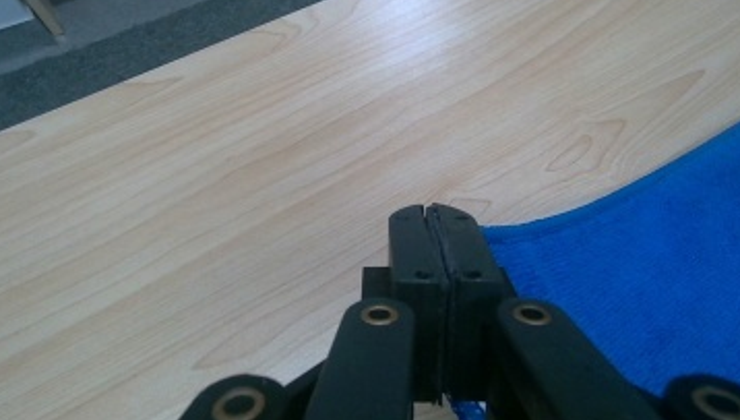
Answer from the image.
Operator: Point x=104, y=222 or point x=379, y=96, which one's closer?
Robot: point x=104, y=222
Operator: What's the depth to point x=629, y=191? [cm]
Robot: 22.4
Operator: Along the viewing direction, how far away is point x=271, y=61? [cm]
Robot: 28.1
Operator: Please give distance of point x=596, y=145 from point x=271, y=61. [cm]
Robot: 19.8
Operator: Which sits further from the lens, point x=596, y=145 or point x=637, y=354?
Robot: point x=596, y=145
